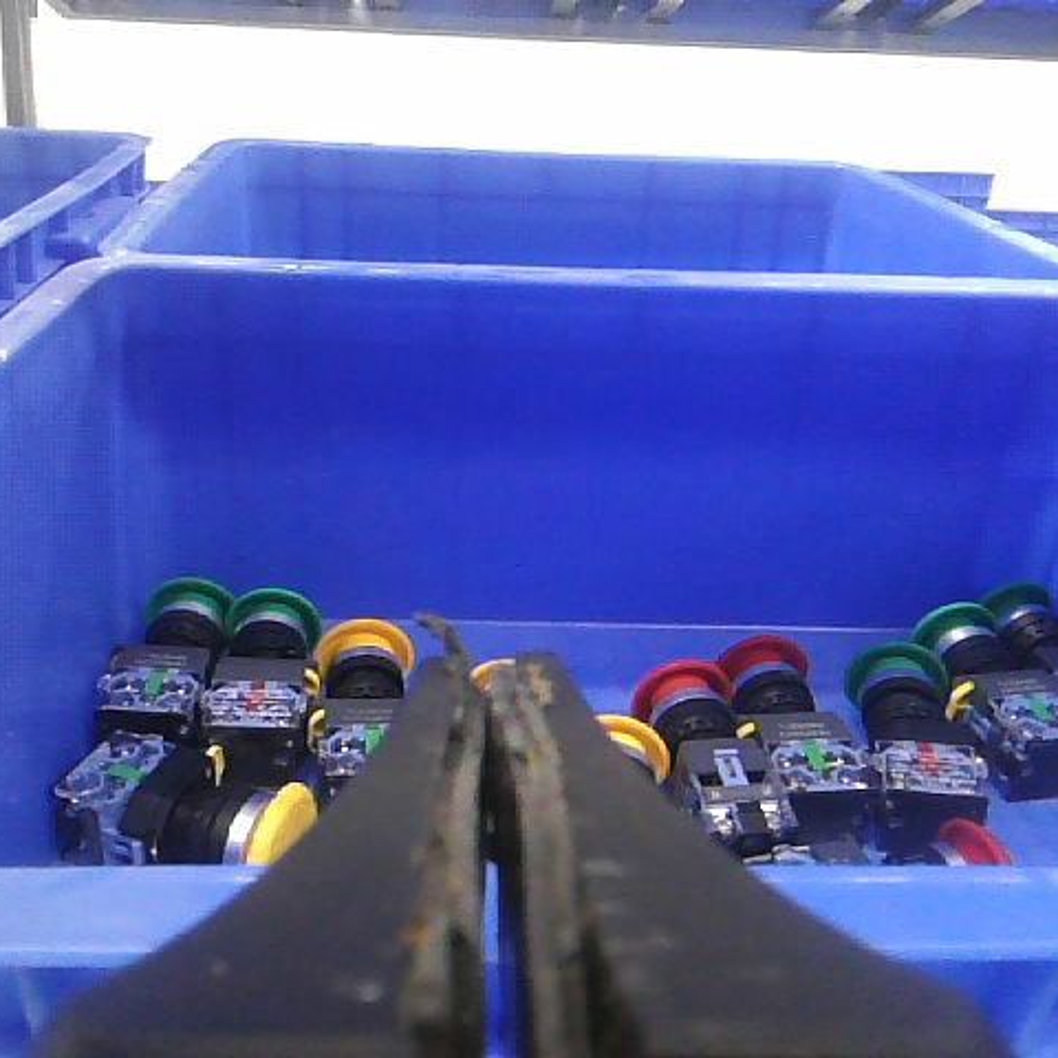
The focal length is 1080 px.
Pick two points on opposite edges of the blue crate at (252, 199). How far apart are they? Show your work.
Actual size ≈ 42.0 cm
Edge pixels: (152, 195), (1000, 228)
Apparent size = √((1000 − 152)² + (228 − 195)²) = 849 px
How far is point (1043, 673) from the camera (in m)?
0.416
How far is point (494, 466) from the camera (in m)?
0.445
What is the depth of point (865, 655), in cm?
42.4
